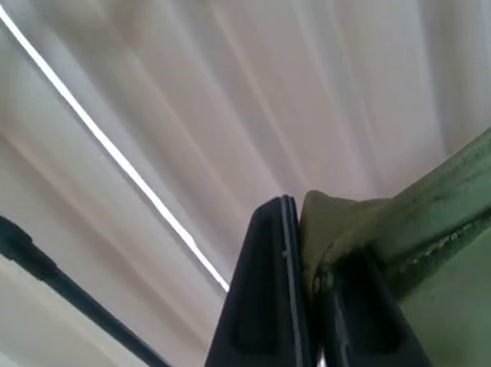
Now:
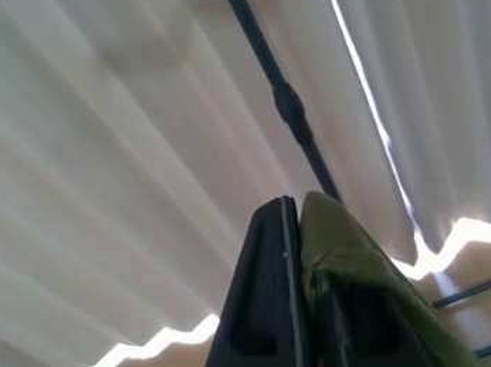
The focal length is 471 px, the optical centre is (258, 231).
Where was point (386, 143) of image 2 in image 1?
[191, 243]
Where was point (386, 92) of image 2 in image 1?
[172, 192]
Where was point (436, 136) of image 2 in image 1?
[244, 226]
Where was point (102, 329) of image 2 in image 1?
out of view
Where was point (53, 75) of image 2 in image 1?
out of view
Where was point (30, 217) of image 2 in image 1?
out of view
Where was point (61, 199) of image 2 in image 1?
out of view
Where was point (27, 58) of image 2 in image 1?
out of view
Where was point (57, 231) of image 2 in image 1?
out of view
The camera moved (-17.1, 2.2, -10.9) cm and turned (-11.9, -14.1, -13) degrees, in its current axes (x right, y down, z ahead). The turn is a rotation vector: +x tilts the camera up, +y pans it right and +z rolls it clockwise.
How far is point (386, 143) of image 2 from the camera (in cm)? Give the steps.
Match in image 1: (191, 243)
Lens distortion: small
Without the rotation = (191, 243) rotated by (11.9, 14.1, 13) degrees = (317, 142)
Shift in x = 317 - 386 = -69 px
Pixels from centre = 317 - 258 = 59 px
Depth = (focal length * move right - pixels from centre * move ahead) / shift = (471 * (-17.1) - 59 * (-10.9)) / (-69) = (-8054.1 - (-643.1)) / (-69) = -7411 / (-69) = 107.4 cm
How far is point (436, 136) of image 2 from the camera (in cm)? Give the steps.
Match in image 1: (244, 226)
Lens distortion: small
Without the rotation = (244, 226) rotated by (11.9, 14.1, 13) degrees = (375, 136)
Shift in x = 375 - 436 = -61 px
Pixels from centre = 375 - 258 = 117 px
Depth = (focal length * move right - pixels from centre * move ahead) / shift = (471 * (-17.1) - 117 * (-10.9)) / (-61) = (-8054.1 - (-1275.3)) / (-61) = -6778.8 / (-61) = 111.1 cm
